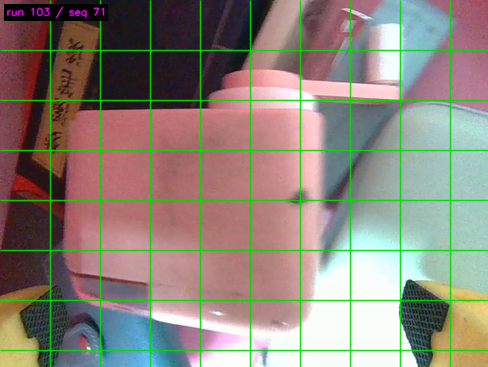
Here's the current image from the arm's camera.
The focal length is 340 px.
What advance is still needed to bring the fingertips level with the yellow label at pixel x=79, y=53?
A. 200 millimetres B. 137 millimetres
B. 137 millimetres
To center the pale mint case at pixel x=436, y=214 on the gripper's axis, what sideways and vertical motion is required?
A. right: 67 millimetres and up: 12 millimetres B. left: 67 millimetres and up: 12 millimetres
A. right: 67 millimetres and up: 12 millimetres
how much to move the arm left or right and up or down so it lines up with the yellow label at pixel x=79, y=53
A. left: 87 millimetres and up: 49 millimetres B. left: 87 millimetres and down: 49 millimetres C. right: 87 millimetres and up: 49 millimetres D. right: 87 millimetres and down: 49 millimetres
A. left: 87 millimetres and up: 49 millimetres
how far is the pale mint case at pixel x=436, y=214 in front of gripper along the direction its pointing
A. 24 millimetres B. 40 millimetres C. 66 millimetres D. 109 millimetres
A. 24 millimetres
